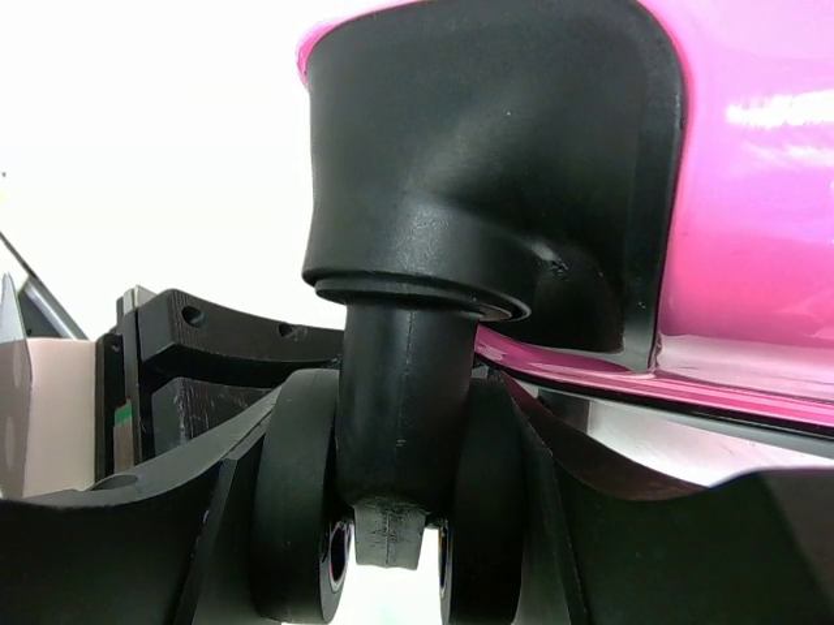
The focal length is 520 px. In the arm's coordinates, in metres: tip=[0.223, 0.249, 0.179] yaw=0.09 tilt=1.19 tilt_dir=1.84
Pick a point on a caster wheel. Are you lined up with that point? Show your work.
Caster wheel: at (300, 539)
Spot straight below the gripper: (401, 382)
Offset right in the picture ≈ 0.005 m (measured in the arm's xy plane; from this camera angle, the point appears left of the landing spot)
Offset up in the picture ≈ -0.036 m
Picture right, in the arm's axes = (cos(yaw), sin(yaw)) = (cos(0.09), sin(0.09)) = (0.996, 0.090)
Picture up, in the arm's axes = (-sin(yaw), cos(yaw)) = (-0.090, 0.996)
Move = offset right × picture right + offset up × picture up = 0.005 × (0.996, 0.090) + (-0.036) × (-0.090, 0.996) = (0.008, -0.035) m
Target = tip + move = (0.223, 0.249) + (0.008, -0.035) = (0.231, 0.214) m
Length of the move = √(0.008² + (-0.035)²) = 0.036 m
Lined up (within 0.02 m)? 0.036 ≥ 0.02, so no
